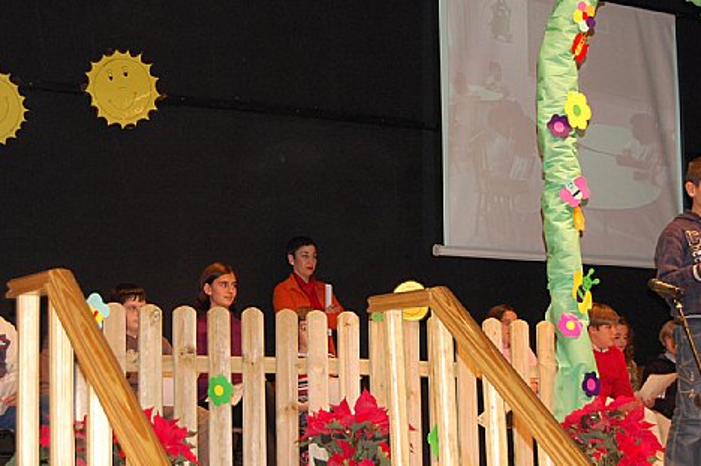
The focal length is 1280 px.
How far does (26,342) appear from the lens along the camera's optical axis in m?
3.24

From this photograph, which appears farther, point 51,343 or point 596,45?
point 596,45

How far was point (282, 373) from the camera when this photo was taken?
19.1 feet

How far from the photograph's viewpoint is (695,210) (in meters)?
5.88

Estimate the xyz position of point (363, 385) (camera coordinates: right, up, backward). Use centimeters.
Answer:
(8, -98, -817)

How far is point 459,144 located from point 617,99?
1572 mm

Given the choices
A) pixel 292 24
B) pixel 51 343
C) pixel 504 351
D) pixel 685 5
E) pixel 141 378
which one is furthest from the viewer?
pixel 685 5

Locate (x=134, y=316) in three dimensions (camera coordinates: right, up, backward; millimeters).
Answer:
(-1064, -412, -6292)

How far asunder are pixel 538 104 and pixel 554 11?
0.49 meters

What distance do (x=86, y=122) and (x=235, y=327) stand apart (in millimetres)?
1574

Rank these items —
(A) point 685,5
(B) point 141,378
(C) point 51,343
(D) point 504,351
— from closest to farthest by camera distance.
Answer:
(C) point 51,343
(B) point 141,378
(D) point 504,351
(A) point 685,5

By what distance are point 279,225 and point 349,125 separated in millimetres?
914

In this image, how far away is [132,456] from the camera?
2.76m

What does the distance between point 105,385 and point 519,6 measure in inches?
272

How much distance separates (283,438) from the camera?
578cm

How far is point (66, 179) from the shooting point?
7.60 meters

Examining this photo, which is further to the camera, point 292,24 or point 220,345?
point 292,24

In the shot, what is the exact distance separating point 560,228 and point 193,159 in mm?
2790

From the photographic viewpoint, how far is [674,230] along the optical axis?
5.73m

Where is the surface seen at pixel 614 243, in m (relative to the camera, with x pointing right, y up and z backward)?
(1.98, -0.08, -9.57)

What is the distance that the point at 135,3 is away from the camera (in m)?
7.94

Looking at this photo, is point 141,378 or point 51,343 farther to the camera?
point 141,378

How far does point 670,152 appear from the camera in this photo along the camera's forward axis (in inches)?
392
